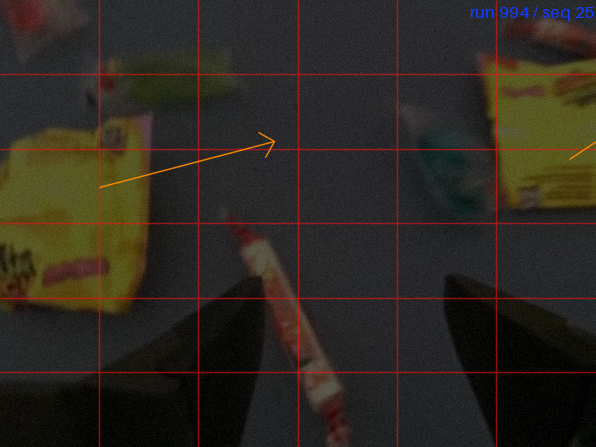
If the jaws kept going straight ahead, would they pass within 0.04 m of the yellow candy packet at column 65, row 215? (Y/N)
N
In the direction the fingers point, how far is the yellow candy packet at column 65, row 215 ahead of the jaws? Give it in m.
0.035 m
